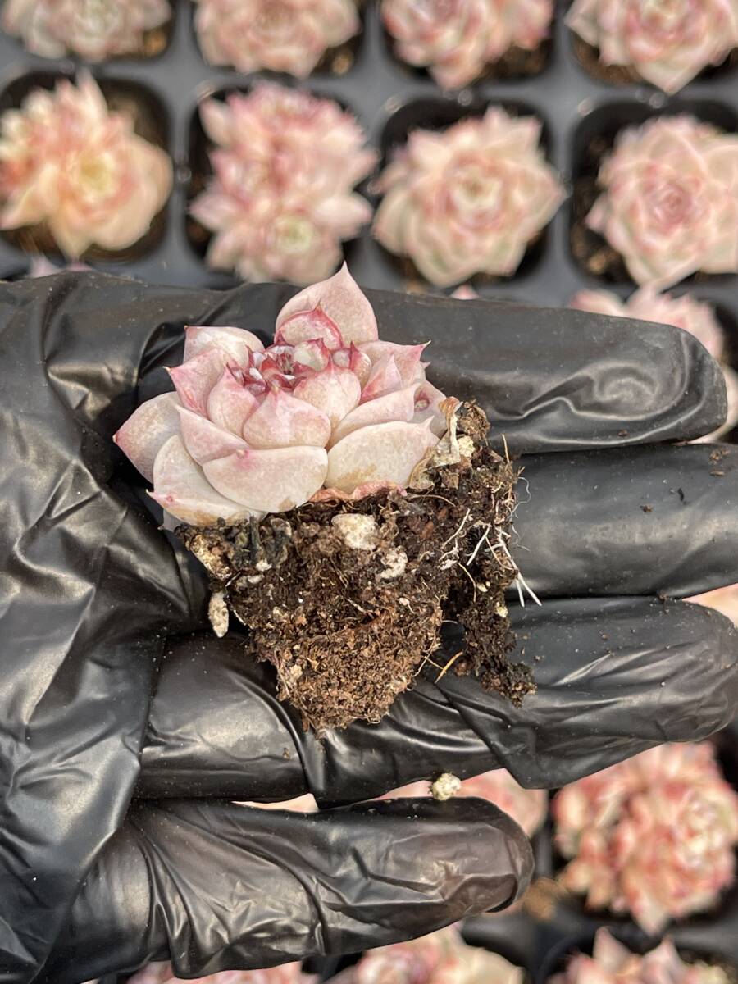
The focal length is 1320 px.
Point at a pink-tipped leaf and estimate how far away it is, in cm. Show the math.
Pixel: (270, 476)
Edges: (207, 479), (325, 473)
Apparent size = sqrt((325 - 207)^2 + (479 - 473)^2) = 118 px
Real size ≈ 1.8 cm
Distance from the camera = focal length * real size / apparent size = 1320 * 1.8 / 118 = 20.1 cm
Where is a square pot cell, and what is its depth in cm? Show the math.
Pixel: (205, 171)
Edges: (189, 244), (281, 79)
Apparent size = sqrt((281 - 189)^2 + (244 - 79)^2) = 189 px
Real size ≈ 4.7 cm
Distance from the camera = focal length * real size / apparent size = 1320 * 4.7 / 189 = 32.8 cm
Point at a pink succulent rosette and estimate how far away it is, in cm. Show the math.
Pixel: (286, 413)
Edges: (133, 461), (422, 369)
Apparent size = sqrt((422 - 133)^2 + (461 - 369)^2) = 303 px
Real size ≈ 4.9 cm
Distance from the camera = focal length * real size / apparent size = 1320 * 4.9 / 303 = 21.3 cm
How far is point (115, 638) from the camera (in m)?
0.249
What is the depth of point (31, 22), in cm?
31.4
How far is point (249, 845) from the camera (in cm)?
25.7
